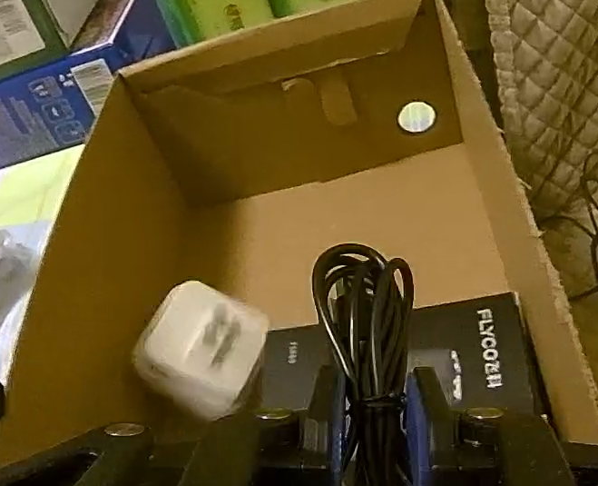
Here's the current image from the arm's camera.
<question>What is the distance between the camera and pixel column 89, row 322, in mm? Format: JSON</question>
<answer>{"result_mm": 333}</answer>
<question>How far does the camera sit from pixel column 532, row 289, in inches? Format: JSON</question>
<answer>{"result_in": 10.2}</answer>
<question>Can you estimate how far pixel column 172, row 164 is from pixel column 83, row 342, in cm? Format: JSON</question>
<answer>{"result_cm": 18.7}</answer>
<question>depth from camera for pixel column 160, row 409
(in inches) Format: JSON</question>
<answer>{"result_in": 14.8}</answer>
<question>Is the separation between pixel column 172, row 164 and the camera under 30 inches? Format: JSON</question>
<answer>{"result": true}</answer>
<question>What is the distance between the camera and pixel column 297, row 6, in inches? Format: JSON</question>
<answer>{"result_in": 23.0}</answer>
